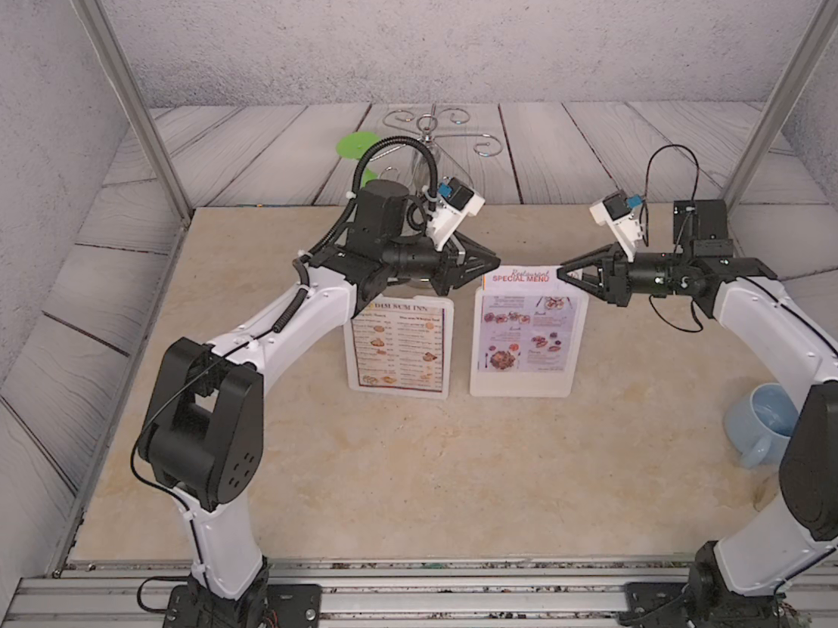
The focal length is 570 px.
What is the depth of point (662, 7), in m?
0.94
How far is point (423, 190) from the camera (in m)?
0.74
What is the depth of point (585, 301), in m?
0.84
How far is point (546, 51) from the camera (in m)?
1.00
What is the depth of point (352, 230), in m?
0.70
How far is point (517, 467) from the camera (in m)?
0.88
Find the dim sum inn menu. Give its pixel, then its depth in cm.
(400, 344), 88.3 cm
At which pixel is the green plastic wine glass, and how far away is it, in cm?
(352, 147), 94.0 cm
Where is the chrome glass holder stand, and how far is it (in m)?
(428, 128), 0.910 m
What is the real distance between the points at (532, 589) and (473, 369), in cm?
31.2
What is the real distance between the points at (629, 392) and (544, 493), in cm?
23.0
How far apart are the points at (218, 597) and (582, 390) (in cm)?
61.0
